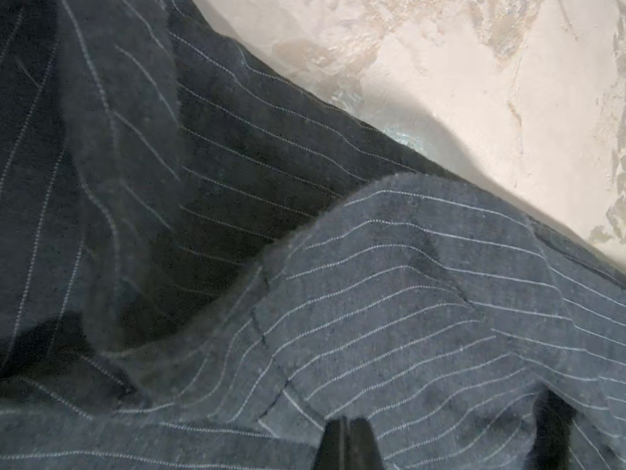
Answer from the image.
Depth check: which is nearer the camera, the point at [565, 46] or the point at [503, 284]? Answer: The point at [503, 284]
Now determine: the point at [373, 290] or the point at [18, 199], which is farther from the camera? Answer: The point at [373, 290]
Length of the straight line joining the point at [574, 441] and the point at [18, 199]? A rough figure will do. Answer: 0.29 metres
Is the point at [574, 441] less than 0.5 metres from the camera? (Y/N) Answer: Y
the camera and the point at [302, 424] more than 0.09 metres apart? (Y/N) Answer: Y
So is the point at [414, 99] further from the camera than 0.3 metres, would you say? (Y/N) Answer: N
